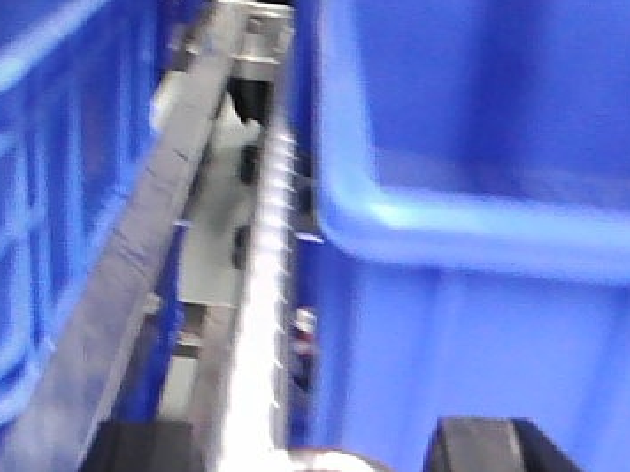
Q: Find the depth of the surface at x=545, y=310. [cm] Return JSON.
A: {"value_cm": 29.5}
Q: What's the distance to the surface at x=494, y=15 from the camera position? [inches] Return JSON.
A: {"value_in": 26.9}
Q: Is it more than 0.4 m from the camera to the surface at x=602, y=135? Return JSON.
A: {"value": true}
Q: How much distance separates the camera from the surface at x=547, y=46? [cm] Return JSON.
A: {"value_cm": 68.9}
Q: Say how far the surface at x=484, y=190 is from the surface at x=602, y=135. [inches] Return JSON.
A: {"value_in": 4.3}
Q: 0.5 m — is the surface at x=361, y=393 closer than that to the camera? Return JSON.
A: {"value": true}
